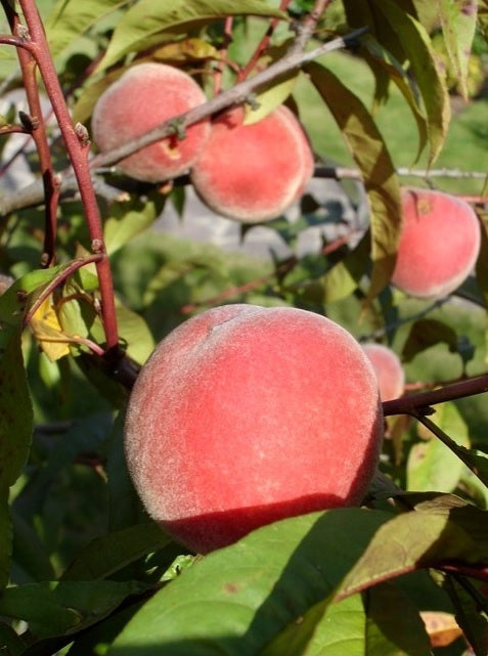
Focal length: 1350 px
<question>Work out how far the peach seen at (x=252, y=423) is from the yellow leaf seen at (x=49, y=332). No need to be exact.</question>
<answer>Best guess: 12 cm.</answer>
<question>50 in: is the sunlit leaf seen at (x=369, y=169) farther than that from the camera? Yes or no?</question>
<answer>No.</answer>
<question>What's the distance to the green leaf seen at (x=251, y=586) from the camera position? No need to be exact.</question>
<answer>About 35 cm.</answer>
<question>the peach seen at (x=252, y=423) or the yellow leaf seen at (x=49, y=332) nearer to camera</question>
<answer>The peach is closest.</answer>
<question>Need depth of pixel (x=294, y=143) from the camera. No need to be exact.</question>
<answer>Pixel (x=294, y=143) sits about 64 cm away.</answer>
